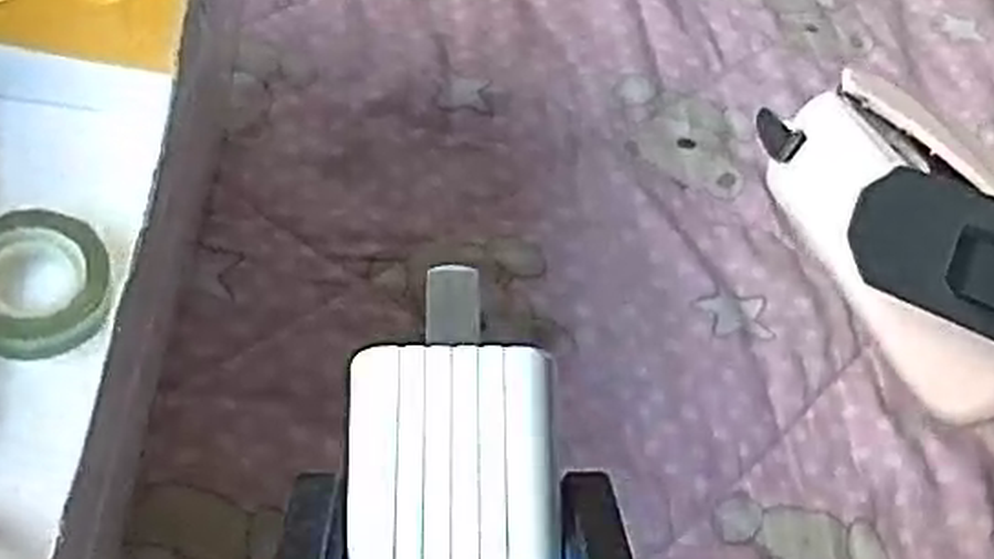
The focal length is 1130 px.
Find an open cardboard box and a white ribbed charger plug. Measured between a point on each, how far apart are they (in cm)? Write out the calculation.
Open cardboard box: at (165, 174), depth ≈ 20.6 cm
White ribbed charger plug: at (452, 530), depth ≈ 10.6 cm
Difference across the image ≈ 6.5 cm
Depth difference = 20.6 - 10.6 = 10.0 cm
Total distance = sqrt(difference across the image^2 + depth difference^2) = sqrt(6.5^2 + 10.0^2) = 11.9 cm
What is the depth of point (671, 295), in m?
0.366
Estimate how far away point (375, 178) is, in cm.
37.3
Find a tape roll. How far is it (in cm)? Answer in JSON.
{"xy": [31, 278], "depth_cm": 30.9}
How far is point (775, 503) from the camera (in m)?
0.319
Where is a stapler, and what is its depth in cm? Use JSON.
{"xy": [896, 263], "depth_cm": 15.6}
